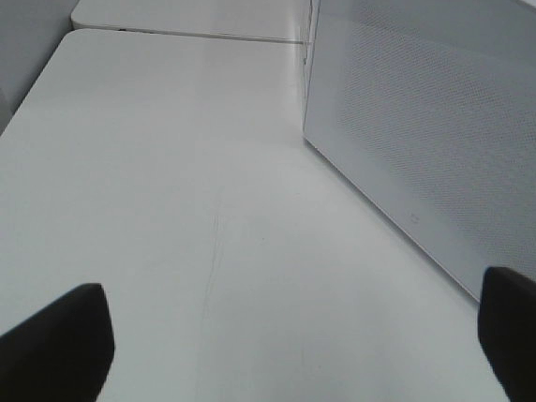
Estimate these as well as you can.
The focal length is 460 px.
(1) Do you know how far the fingertips are from the white microwave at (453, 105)?
a. 36 inches
b. 11 inches
c. 20 inches
d. 6 inches
Solution: b.
